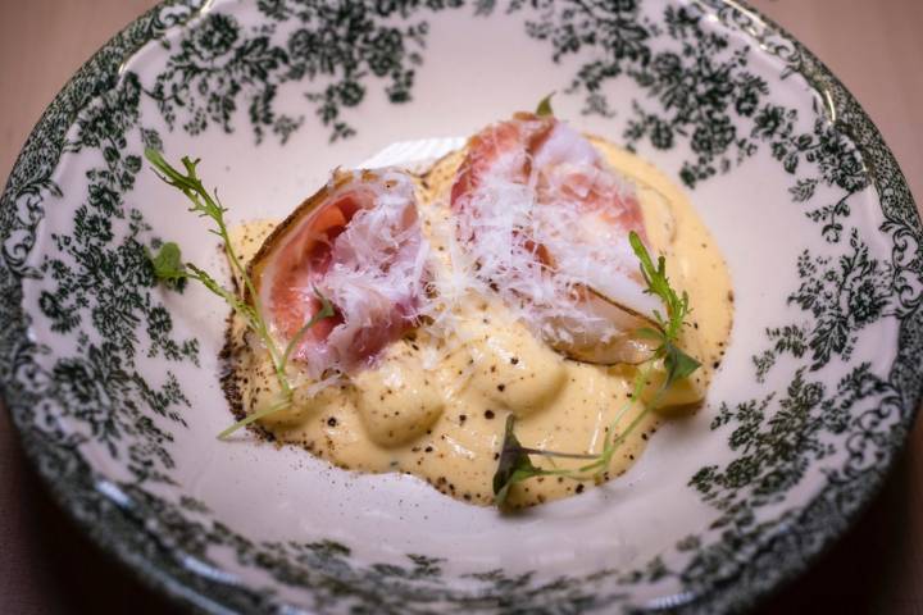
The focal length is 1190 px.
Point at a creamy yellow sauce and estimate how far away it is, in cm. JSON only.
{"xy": [492, 369], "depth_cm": 28.3}
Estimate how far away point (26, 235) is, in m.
0.26
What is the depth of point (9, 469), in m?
0.28
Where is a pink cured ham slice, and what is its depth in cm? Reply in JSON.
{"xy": [555, 236], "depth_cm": 30.0}
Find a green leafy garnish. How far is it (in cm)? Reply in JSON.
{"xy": [242, 309], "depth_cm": 29.1}
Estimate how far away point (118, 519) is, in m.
0.23
